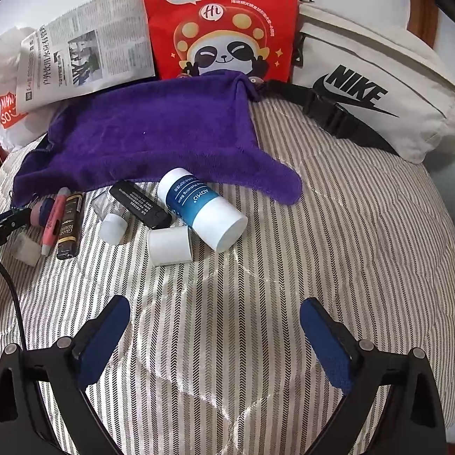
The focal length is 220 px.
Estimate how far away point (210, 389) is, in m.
0.12
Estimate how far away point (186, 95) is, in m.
0.29
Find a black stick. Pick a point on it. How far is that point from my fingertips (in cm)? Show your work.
Where the fingertips would meet: pixel (216, 297), depth ≈ 12.9 cm
Black stick: pixel (140, 205), depth ≈ 18.7 cm
Ahead = object depth - fingertip depth = 18.7 - 12.9 = 5.8 cm
Right of the fingertips ≈ -6.9 cm
Down from the fingertips ≈ -6.7 cm
Distance = √(ahead² + right² + down²) = √(5.8² + (-6.9)² + (-6.7)²) = 11.2 cm
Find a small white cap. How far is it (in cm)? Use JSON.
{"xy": [113, 228], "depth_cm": 17.1}
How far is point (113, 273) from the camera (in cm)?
16.9
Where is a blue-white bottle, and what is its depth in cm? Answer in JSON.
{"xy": [201, 207], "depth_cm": 15.3}
